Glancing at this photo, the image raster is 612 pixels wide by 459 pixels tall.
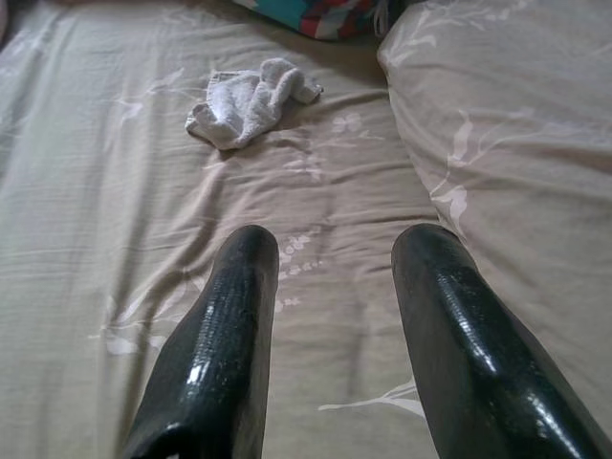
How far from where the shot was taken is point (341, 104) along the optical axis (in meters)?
0.567

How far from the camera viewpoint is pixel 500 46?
1.397 ft

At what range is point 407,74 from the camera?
0.489 m

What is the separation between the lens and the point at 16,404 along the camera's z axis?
357 mm

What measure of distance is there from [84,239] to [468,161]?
1.434ft

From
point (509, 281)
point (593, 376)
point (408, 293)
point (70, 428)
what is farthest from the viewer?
point (70, 428)

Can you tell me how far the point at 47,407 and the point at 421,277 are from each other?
0.406 metres

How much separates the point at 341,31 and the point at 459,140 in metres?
0.341

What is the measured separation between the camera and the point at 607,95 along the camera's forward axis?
1.161ft

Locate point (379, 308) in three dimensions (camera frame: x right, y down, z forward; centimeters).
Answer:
(7.3, 8.0, 38.5)

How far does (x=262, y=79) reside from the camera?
1.897 ft

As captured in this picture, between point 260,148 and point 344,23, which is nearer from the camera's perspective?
point 260,148

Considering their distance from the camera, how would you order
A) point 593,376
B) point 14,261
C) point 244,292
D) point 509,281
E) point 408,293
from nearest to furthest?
point 244,292
point 408,293
point 593,376
point 509,281
point 14,261

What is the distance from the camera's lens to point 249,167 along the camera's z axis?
51.5cm

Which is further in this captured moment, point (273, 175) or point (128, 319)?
point (273, 175)

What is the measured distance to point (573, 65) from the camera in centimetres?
38.5

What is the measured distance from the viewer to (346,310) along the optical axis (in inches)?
15.30

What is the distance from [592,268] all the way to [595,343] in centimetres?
5.4

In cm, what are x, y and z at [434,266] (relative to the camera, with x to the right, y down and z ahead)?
(2.7, 0.8, 8.0)

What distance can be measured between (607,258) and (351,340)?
214 millimetres

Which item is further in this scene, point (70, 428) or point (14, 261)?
point (14, 261)

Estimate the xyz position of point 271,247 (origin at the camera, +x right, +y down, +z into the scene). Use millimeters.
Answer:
(-9, 5, 95)

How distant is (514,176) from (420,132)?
0.143 metres
